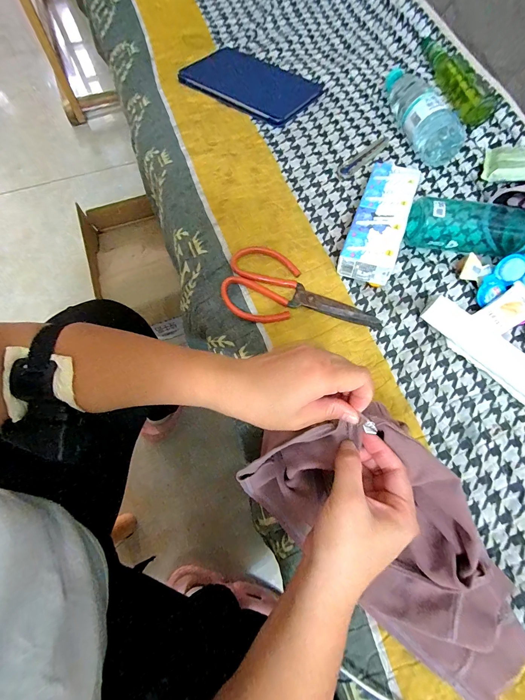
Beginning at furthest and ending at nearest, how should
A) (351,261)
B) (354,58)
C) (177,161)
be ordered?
(354,58)
(177,161)
(351,261)

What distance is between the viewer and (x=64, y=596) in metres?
0.234

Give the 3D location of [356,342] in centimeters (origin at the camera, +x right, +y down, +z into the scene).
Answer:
(13.1, -1.1, 41.6)

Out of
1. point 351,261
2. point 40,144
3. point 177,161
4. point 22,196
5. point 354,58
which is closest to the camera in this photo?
point 351,261

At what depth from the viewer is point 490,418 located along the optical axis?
397 mm

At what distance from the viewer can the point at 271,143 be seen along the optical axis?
0.529m

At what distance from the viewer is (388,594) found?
30.7 cm

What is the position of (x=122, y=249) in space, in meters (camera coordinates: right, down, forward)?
(-0.338, -0.243, 0.728)

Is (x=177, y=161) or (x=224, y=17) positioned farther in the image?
(x=224, y=17)

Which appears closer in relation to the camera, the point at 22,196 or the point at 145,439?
the point at 145,439

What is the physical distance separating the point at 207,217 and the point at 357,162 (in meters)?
0.287

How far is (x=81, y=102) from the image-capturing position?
1138mm

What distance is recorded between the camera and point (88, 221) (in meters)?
0.760

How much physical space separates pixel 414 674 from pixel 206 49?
1074mm

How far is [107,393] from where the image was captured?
0.256 metres

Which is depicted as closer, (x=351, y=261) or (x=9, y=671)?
(x=9, y=671)

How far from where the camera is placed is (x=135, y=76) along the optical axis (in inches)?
25.19

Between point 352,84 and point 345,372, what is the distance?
70.0cm

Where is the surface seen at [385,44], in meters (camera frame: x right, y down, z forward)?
(0.273, -0.681, 0.669)

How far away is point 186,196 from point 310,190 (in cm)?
20.2

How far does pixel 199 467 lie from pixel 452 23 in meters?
1.147

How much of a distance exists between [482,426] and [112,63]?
3.487 feet

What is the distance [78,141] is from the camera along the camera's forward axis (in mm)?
1127
